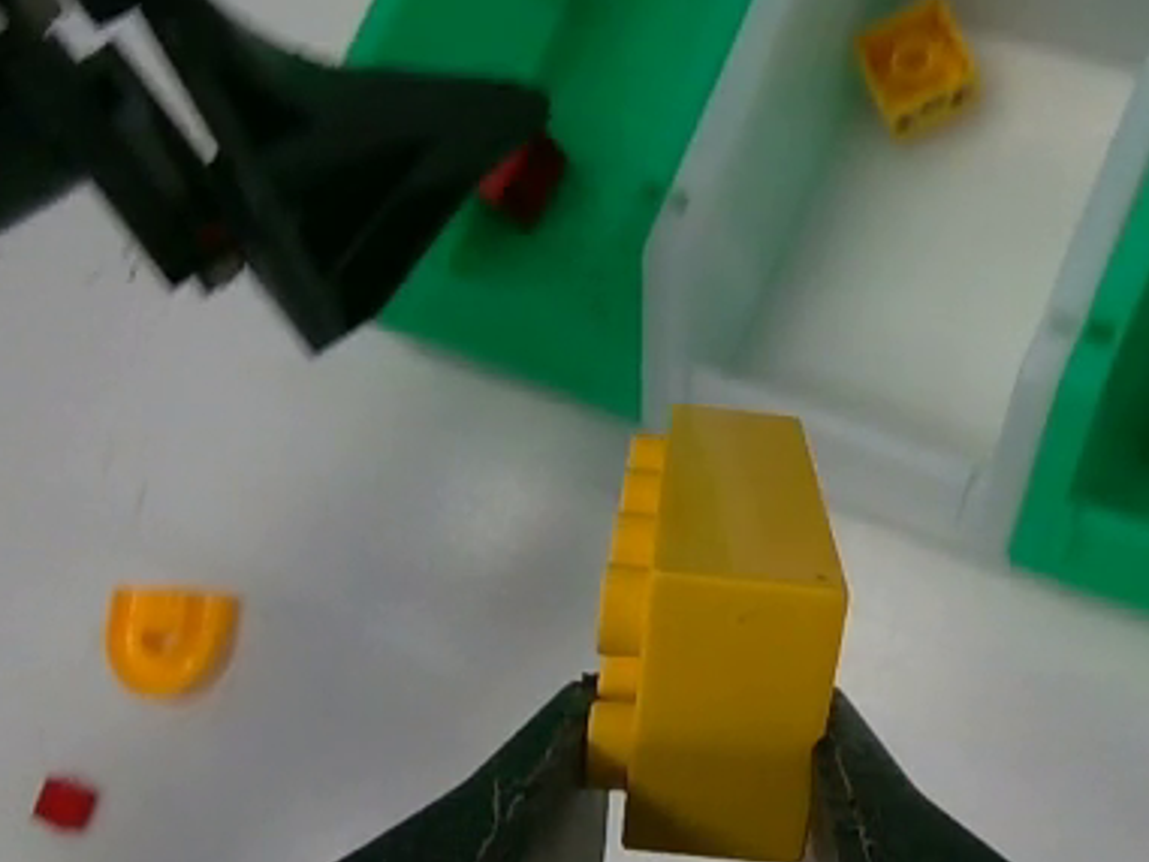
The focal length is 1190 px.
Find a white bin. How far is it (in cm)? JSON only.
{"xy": [851, 278], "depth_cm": 39.7}
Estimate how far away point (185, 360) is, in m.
0.46
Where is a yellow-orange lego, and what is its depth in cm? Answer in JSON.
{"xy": [725, 601], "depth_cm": 11.6}
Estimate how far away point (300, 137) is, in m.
0.23
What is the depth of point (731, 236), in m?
0.36
